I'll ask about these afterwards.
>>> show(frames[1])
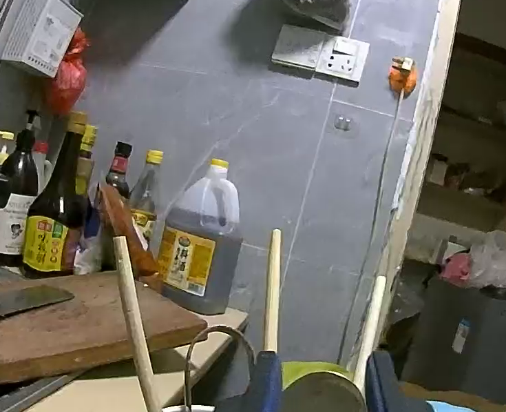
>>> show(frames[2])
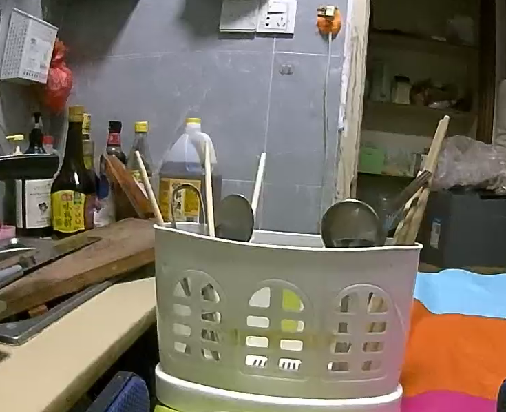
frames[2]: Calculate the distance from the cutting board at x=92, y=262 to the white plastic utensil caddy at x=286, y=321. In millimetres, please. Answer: 377 mm
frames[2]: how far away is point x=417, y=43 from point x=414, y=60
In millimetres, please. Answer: 101 mm
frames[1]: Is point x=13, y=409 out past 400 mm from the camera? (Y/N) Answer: N
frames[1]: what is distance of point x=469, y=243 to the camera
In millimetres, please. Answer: 1908 mm
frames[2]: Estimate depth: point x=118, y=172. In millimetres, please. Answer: 792 mm
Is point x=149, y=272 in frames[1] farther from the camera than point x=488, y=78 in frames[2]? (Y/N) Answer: N
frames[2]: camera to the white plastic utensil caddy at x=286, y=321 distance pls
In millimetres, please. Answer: 257 mm
